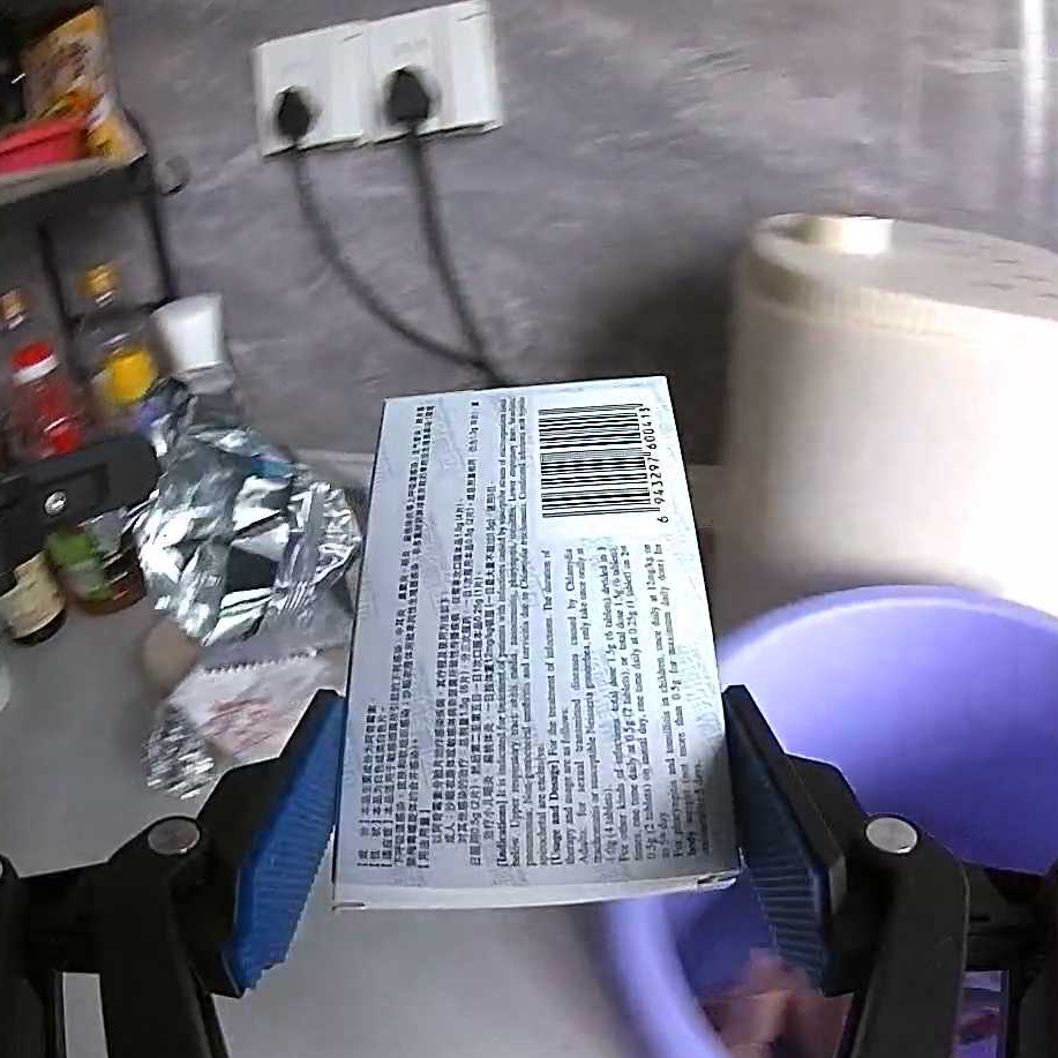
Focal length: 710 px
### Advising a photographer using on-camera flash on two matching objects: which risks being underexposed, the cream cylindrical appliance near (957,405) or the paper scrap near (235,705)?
The paper scrap

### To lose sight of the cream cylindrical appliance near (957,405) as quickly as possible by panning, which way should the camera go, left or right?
Left

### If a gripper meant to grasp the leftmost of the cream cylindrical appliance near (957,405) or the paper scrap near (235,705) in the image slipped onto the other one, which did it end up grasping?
The cream cylindrical appliance

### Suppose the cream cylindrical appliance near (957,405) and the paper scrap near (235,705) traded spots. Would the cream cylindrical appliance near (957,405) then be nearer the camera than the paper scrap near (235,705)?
No

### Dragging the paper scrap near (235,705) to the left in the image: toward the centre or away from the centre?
Away from the centre

